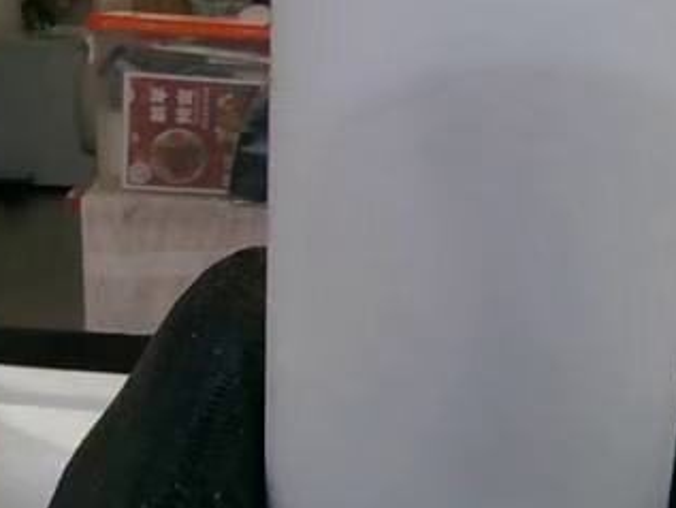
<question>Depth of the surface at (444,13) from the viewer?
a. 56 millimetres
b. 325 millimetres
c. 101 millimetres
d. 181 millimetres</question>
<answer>a. 56 millimetres</answer>
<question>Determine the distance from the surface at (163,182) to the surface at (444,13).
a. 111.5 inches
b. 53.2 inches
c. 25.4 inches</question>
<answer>b. 53.2 inches</answer>
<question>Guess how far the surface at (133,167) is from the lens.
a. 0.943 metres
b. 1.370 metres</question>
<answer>b. 1.370 metres</answer>
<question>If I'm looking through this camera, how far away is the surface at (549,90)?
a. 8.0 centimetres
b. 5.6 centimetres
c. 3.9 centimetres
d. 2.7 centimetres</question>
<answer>b. 5.6 centimetres</answer>
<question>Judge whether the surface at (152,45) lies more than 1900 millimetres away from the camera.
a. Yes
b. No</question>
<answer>b. No</answer>
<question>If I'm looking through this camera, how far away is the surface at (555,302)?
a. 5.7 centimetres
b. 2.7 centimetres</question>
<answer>a. 5.7 centimetres</answer>
